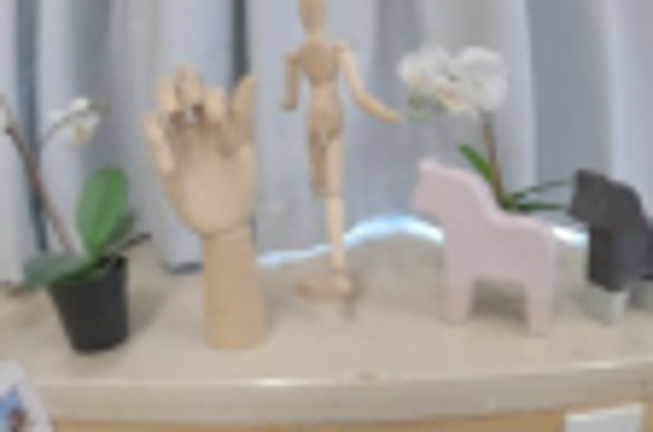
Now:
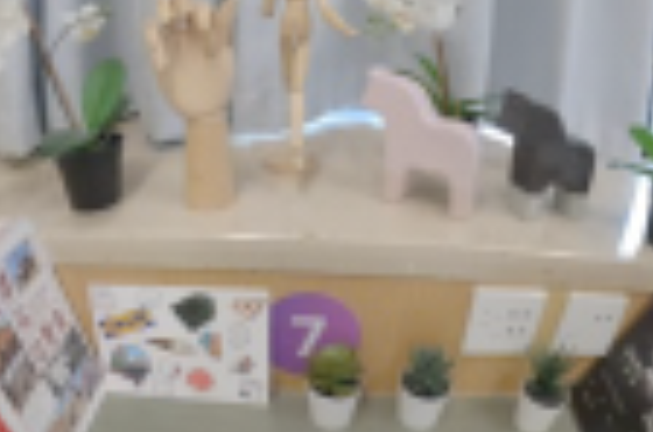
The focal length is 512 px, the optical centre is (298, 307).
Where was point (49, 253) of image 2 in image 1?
[45, 404]
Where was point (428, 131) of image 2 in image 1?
[496, 231]
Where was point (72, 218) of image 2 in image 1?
[73, 361]
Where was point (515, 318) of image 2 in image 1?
out of view
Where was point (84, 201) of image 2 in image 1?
[85, 340]
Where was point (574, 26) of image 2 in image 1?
[617, 92]
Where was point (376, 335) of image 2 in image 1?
out of view
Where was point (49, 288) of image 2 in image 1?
out of view
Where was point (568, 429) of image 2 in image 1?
out of view
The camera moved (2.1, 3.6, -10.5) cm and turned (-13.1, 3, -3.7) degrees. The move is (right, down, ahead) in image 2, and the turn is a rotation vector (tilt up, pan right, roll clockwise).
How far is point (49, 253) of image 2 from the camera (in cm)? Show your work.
In image 1: (45, 404)
Lens distortion: too large to triangulate
Depth ≈ 53.1 cm
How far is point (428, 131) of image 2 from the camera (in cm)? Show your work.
In image 1: (496, 231)
Lens distortion: too large to triangulate
Depth ≈ 51.9 cm
